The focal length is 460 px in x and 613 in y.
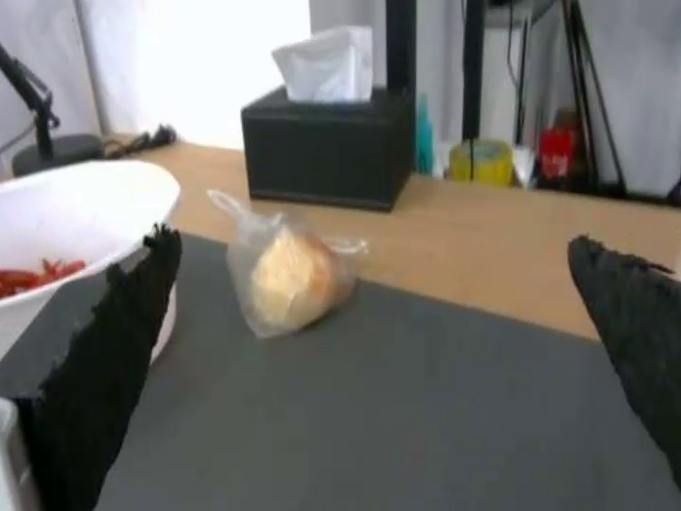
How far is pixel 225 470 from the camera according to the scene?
313mm

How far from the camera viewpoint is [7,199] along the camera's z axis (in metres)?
0.44

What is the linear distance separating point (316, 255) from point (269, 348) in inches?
2.84

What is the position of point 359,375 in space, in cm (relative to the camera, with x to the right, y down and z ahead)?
(1.5, 7.1, 37.0)

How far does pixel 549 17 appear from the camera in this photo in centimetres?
229.4

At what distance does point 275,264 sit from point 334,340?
7.0cm

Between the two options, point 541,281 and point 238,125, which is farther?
point 238,125

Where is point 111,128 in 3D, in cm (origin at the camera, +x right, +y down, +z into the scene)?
(-48.6, -20.2, 98.4)

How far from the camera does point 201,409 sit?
1.168 ft

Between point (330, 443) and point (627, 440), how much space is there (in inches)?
7.66

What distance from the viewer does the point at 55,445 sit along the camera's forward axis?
7.5cm

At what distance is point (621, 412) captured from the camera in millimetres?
324

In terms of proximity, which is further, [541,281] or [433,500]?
[541,281]

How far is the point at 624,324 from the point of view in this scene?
102 mm

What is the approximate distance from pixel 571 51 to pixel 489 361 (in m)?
2.33

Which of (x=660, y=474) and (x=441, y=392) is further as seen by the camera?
(x=441, y=392)

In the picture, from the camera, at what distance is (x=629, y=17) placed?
92.25 inches

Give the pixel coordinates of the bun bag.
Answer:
(291, 278)
